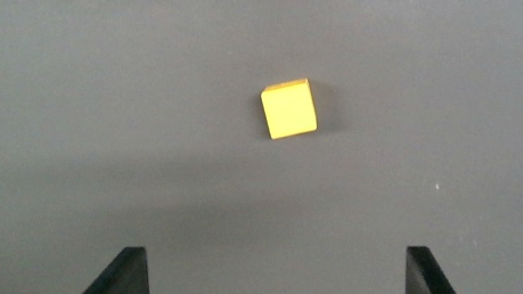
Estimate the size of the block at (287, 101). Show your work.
Physical span: about 5.4 cm
Edge pixels: (283, 83), (295, 134)
Apparent span = sqrt((295 - 283)^2 + (134 - 83)^2) = 52 px
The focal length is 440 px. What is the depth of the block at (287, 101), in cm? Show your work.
Distance = focal length * physical span / apparent span = 440 * 5.4 / 52 = 45.7 cm
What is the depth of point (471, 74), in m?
0.504
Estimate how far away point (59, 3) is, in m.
0.500
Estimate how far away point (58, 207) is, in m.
0.537
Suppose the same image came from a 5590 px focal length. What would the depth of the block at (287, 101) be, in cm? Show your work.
Distance = focal length * physical span / apparent span = 5590 * 5.4 / 52 = 580.5 cm
